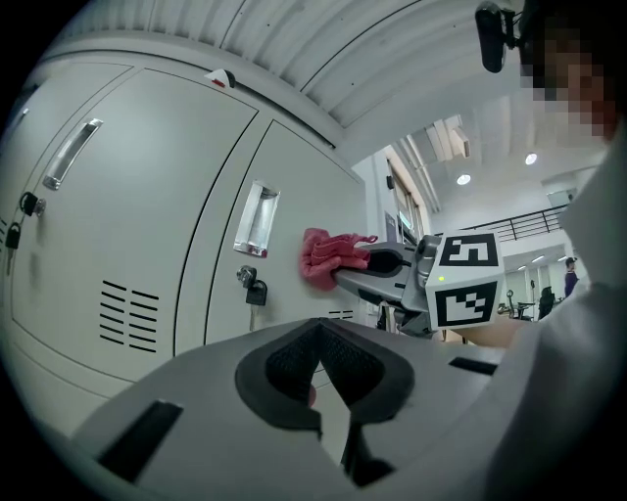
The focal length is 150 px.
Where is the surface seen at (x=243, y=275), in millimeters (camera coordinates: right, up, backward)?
(-81, -31, -158)

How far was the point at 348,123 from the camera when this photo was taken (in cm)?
104.3

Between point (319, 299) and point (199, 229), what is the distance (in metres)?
0.19

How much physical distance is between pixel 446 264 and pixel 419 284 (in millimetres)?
33

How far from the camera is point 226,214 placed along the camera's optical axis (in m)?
0.16

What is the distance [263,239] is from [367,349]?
16.4 cm

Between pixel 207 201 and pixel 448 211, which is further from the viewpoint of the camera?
pixel 448 211

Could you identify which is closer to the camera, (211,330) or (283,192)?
(211,330)

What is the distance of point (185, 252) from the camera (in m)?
0.12

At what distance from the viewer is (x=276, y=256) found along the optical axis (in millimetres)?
192

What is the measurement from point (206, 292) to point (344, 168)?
1.213 feet

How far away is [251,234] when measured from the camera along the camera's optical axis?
0.572ft

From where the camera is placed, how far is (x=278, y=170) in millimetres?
214

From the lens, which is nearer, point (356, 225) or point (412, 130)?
point (356, 225)

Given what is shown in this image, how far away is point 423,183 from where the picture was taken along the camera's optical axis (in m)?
3.51

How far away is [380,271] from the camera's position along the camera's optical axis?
0.20 m

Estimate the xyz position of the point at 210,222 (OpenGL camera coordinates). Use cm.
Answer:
(-11.7, 2.9, -14.4)
